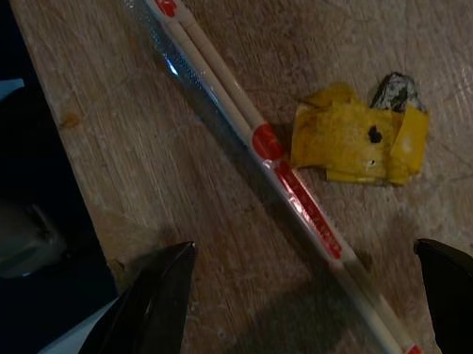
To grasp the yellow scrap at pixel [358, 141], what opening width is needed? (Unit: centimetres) 2.3cm
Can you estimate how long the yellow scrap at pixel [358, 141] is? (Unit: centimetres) 4.1cm
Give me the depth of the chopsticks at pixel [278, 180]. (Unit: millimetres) 113mm
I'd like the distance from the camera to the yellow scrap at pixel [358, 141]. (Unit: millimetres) 114mm
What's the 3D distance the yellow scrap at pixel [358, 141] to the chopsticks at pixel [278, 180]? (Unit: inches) 1.0in
